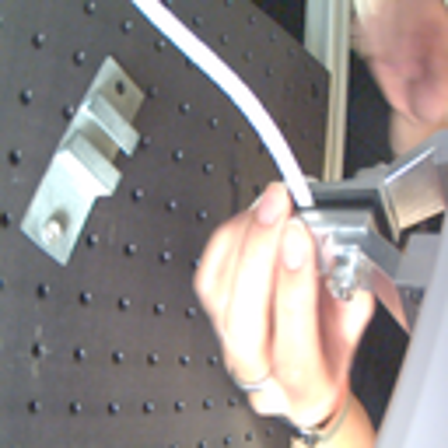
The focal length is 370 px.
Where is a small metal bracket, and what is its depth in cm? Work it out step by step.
Pixel: (82, 169)
Opposite edges: (58, 147), (117, 177)
Size in pixels = sqrt((117 - 58)**2 + (177 - 147)**2) = 66 px
Real size ~ 3.1 cm
Distance = focal length * real size / size in pixels = 370 * 3.1 / 66 = 17.4 cm
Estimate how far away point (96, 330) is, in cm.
19.4
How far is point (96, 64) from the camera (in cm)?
19.0
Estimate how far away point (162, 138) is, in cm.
21.9
